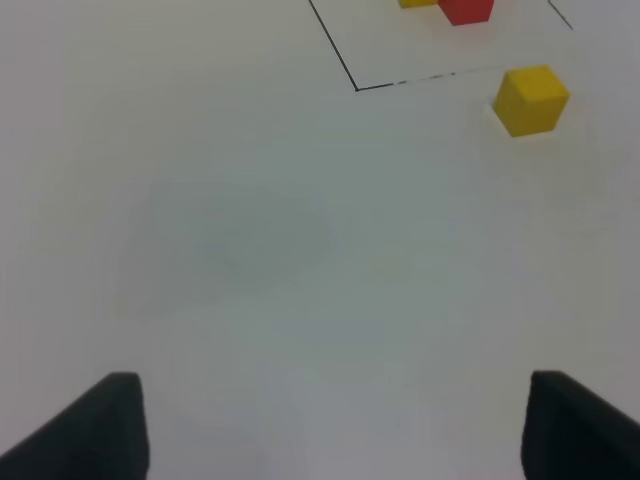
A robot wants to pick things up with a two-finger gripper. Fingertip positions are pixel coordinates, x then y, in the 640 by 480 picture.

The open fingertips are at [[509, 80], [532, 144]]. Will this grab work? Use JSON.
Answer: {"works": true}

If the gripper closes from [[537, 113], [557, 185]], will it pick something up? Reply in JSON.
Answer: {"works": false, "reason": "finger_hits_object"}

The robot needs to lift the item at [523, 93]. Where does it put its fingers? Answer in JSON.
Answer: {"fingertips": [[490, 89], [564, 130]]}

